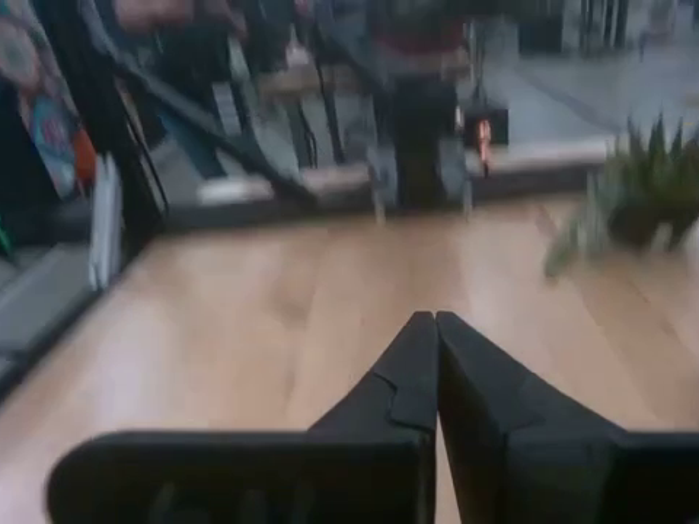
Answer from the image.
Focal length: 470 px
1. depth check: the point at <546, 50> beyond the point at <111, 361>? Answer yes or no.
Yes.
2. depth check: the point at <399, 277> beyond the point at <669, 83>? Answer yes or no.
No.
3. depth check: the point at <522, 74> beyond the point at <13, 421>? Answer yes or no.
Yes.
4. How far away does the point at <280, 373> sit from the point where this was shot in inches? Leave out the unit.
14.5
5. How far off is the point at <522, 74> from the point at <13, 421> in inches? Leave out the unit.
176.1
